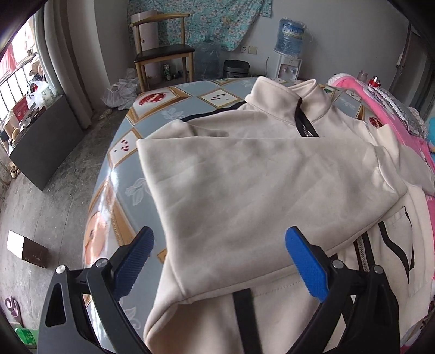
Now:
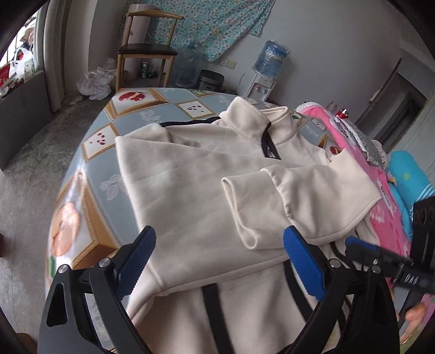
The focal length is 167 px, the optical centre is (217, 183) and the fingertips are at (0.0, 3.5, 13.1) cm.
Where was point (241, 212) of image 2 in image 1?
[278, 203]
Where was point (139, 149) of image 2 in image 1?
[161, 148]
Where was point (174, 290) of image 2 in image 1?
[199, 298]
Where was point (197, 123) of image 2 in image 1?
[222, 111]
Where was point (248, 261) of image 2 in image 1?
[287, 260]
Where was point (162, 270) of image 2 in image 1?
[185, 276]
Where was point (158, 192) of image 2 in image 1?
[183, 191]
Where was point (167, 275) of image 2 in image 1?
[190, 281]
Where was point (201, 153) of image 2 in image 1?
[229, 143]
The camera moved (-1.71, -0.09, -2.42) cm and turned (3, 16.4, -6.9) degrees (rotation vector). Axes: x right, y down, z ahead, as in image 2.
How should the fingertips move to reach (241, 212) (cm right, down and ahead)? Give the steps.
Same point in image 1: (278, 203)
Lens distortion: too large to triangulate
Estimated depth ~ 18.6 cm
Right of the camera = (x - centre x) * depth / focal length = (241 - 217) * 18.6 / 167 = 2.7 cm
Down from the camera = (y - centre y) * depth / focal length = (212 - 183) * 18.6 / 167 = 3.2 cm
From the fingertips = (right, down, depth) - fingertips = (2.7, 3.2, 18.6) - (0.0, 3.5, 13.1) = (2.7, -0.3, 5.5) cm
Would the fingertips close on that exact spot? no
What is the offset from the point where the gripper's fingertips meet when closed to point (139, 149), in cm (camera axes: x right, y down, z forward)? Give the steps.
Same point in image 1: (161, 148)
Lens distortion: too large to triangulate
Estimated depth ~ 19.5 cm
Right of the camera ~ -10.0 cm
Down from the camera ~ -4.4 cm
From the fingertips = (right, down, depth) - fingertips = (-10.0, -4.4, 19.5) - (0.0, 3.5, 13.1) = (-10.0, -7.9, 6.4) cm
Would the fingertips close on that exact spot? no
